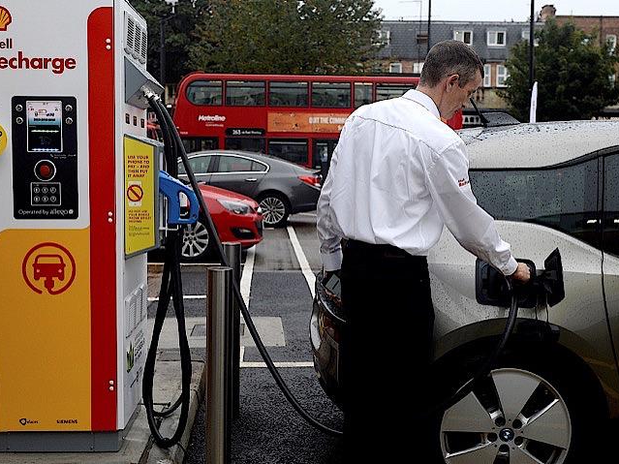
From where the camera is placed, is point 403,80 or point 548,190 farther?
point 403,80

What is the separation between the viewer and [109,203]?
4109 millimetres

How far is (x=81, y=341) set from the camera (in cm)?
415

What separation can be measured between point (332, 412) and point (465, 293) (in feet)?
5.73

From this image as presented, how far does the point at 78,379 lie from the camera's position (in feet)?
13.7

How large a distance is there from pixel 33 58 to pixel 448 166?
1923mm

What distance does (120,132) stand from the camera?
4.09 metres

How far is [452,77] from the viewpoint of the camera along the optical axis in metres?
3.67

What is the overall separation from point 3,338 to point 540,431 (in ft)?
8.05

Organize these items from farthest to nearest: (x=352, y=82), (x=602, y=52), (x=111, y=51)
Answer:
(x=602, y=52), (x=352, y=82), (x=111, y=51)

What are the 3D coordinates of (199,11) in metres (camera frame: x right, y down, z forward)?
(-7.01, -14.02, 58.22)

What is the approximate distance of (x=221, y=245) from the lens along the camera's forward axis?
4311 mm

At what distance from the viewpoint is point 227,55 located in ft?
128

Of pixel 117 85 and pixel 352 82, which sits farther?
pixel 352 82

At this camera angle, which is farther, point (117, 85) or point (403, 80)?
point (403, 80)

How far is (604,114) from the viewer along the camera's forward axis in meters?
53.4

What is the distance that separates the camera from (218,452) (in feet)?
12.6

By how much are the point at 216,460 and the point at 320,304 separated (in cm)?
103

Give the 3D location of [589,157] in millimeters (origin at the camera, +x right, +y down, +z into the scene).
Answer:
(1304, -348, 4300)

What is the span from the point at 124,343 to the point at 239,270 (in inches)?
53.2

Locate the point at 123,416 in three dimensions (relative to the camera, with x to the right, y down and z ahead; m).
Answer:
(-0.86, 0.85, 4.25)

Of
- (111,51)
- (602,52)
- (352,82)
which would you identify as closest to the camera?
(111,51)

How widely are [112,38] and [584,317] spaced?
2429 millimetres
